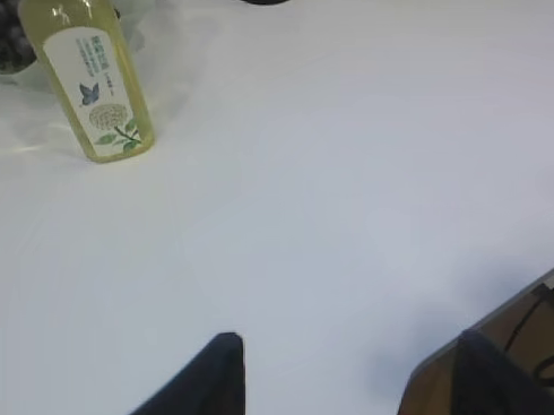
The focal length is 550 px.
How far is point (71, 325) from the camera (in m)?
0.385
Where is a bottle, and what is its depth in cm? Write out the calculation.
Position in the image: (68, 16)
Edges: (47, 73), (125, 46)
Apparent size = √((125 − 47)² + (73 − 46)²) = 83 px
Physical size ≈ 5.7 cm
Depth = focal length × physical size / apparent size = 550 × 5.7 / 83 = 37.8 cm
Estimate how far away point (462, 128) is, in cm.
51.1
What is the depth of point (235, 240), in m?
0.430
